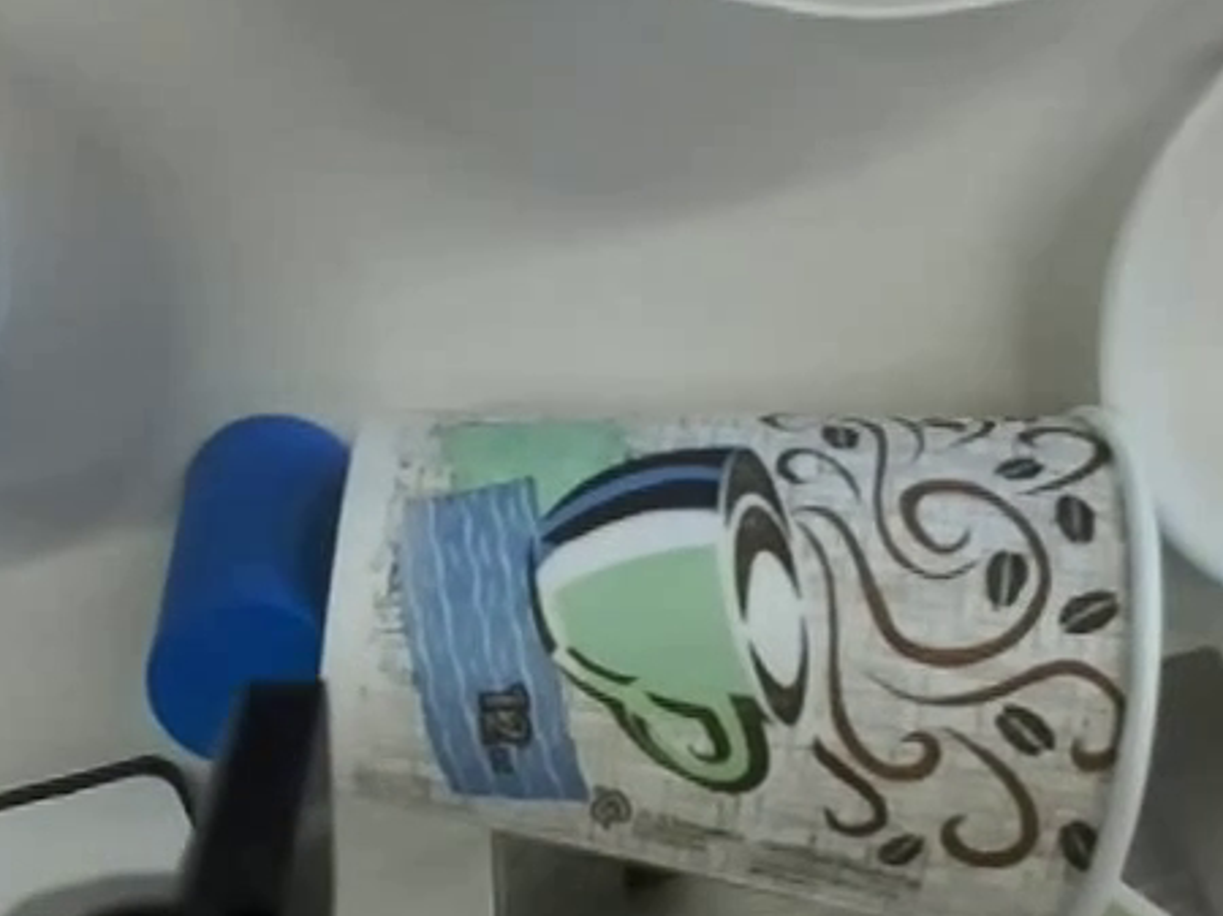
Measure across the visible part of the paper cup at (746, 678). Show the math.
Actual size ≈ 6.6 cm
Edges: (743, 418), (749, 883)
Apparent size = sqrt((749 - 743)^2 + (883 - 418)^2) = 465 px
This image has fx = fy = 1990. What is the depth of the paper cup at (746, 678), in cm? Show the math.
Distance = focal length * actual size / apparent size = 1990 * 6.6 / 465 = 28.2 cm
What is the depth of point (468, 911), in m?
0.39
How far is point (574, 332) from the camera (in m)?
0.33
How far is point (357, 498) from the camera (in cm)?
28.8
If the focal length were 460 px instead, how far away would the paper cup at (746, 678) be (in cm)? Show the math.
Distance = focal length * actual size / apparent size = 460 * 6.6 / 465 = 6.5 cm
